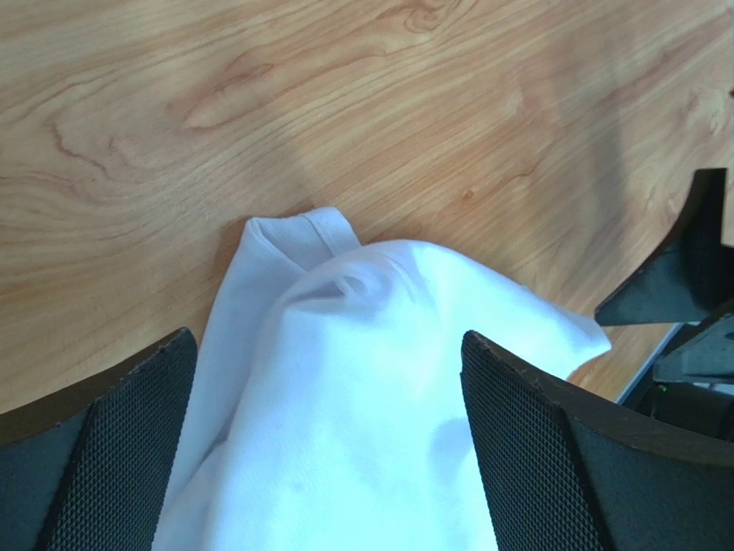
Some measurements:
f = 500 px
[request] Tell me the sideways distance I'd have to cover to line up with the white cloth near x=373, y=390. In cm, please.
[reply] It's 2.1 cm to the right.
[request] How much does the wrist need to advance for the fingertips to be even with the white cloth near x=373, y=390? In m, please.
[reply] Close to 0.026 m.
